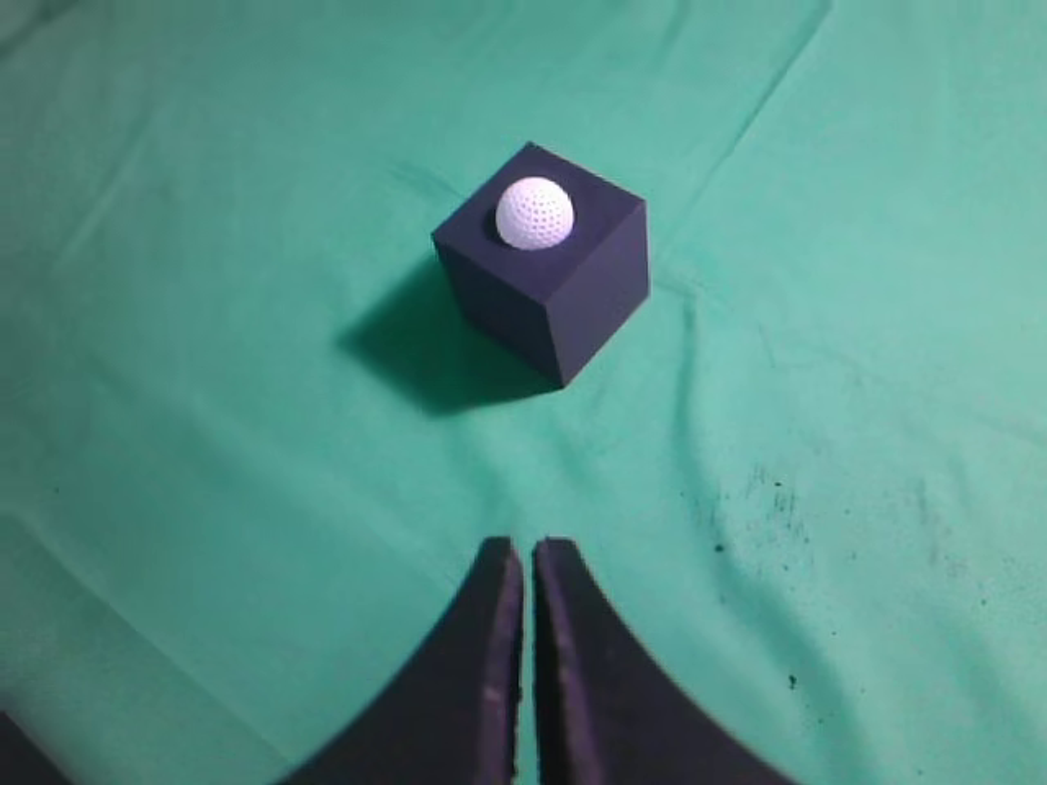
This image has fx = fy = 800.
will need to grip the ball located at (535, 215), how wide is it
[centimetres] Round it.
About 4 centimetres
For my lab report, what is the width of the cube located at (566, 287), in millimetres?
About 113 millimetres
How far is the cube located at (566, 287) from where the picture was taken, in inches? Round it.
About 16 inches
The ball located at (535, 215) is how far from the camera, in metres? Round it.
About 0.40 metres
